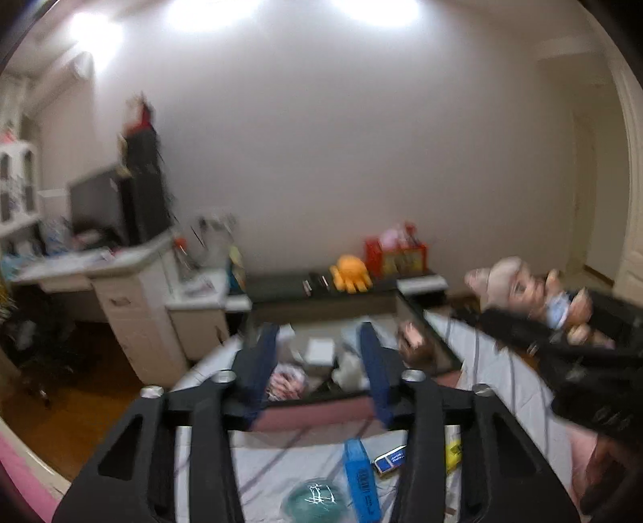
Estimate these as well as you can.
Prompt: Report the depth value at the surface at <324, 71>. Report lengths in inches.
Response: About 42.8in.

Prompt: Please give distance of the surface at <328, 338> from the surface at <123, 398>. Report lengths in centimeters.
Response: ~134.5cm

